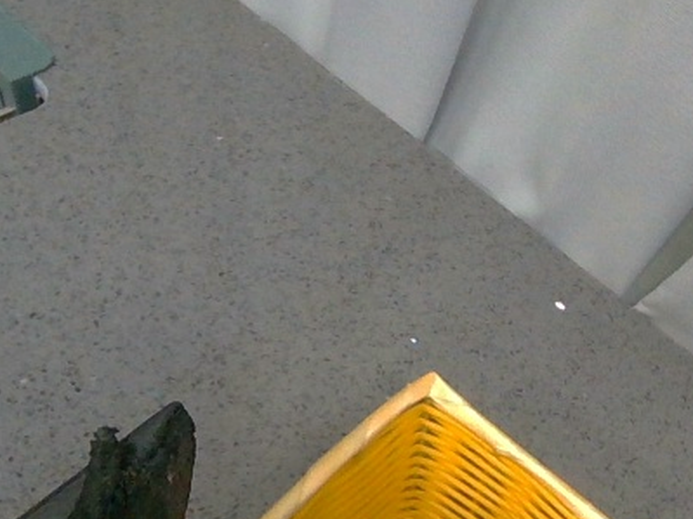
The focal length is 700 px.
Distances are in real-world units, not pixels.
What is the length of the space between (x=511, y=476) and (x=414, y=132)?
0.971 feet

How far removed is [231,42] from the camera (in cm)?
55.3

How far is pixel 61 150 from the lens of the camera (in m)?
0.451

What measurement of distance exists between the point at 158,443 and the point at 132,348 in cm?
30.2

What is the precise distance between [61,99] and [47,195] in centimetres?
8.5

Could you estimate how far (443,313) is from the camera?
1.422 feet

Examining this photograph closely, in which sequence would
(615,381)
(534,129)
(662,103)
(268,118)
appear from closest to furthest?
(662,103), (615,381), (534,129), (268,118)

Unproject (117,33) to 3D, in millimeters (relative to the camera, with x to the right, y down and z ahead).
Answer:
(-166, -164, 531)

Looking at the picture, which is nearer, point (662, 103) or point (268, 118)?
point (662, 103)

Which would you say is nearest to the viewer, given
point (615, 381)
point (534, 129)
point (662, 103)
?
point (662, 103)

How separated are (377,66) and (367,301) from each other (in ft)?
0.631

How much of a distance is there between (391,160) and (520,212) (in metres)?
0.101

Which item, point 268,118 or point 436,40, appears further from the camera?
point 268,118

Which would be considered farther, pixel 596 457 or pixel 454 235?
pixel 454 235

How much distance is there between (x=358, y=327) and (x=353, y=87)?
0.723ft

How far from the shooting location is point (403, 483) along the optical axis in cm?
33.1

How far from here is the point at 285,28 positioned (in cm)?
56.9

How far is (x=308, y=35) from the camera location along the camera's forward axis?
1.818 ft

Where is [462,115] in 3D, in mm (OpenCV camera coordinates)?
(85, -104, 505)

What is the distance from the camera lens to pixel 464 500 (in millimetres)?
328

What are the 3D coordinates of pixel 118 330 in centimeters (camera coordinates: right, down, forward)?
(-12.0, 3.8, 38.0)

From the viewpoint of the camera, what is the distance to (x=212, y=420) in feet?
1.175

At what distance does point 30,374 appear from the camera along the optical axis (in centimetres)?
35.5
